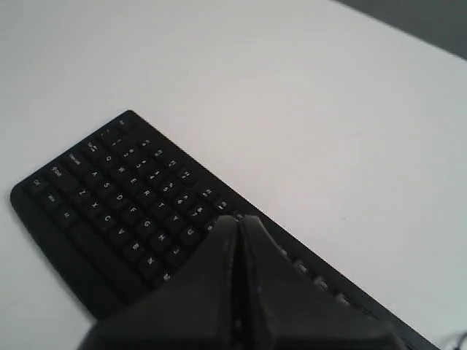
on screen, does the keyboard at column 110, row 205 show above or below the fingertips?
above

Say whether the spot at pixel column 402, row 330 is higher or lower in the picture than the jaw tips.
lower

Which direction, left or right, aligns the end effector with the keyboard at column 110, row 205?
left

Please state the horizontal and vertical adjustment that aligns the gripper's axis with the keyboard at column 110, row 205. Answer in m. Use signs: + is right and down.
-0.106, 0.073

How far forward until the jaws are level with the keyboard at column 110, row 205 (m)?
0.180

